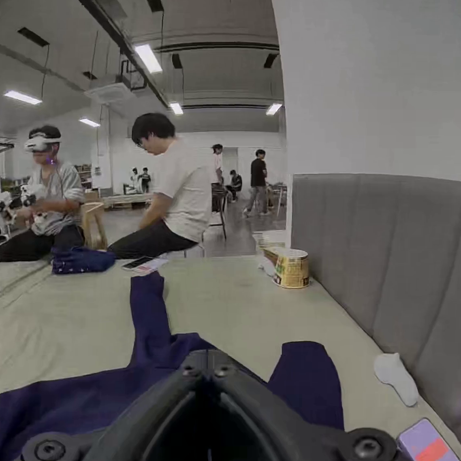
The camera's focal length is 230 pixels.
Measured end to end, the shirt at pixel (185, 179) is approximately 0.475 m.
